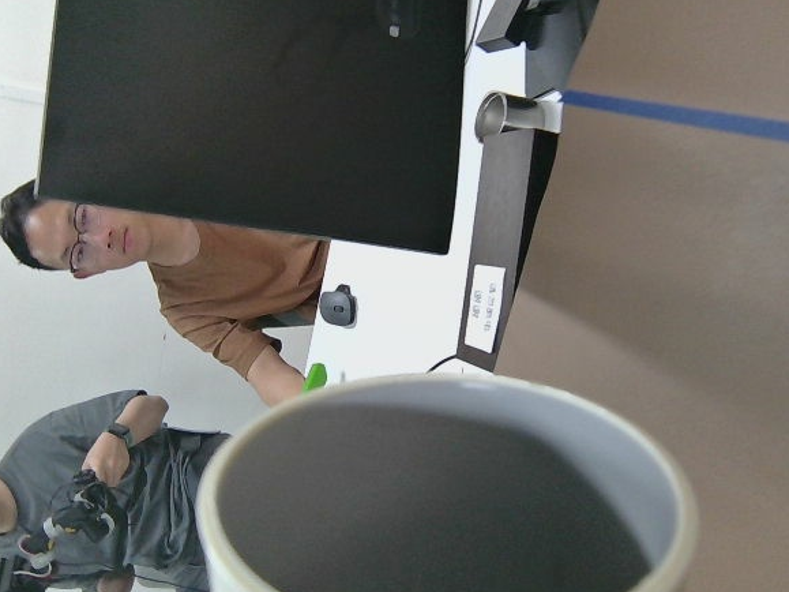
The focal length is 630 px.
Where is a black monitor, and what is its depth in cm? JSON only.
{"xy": [271, 96], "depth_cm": 45.9}
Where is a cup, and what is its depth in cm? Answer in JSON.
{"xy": [443, 495], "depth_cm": 15.0}
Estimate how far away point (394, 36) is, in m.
0.512
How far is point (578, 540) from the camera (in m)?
0.139
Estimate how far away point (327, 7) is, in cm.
48.3
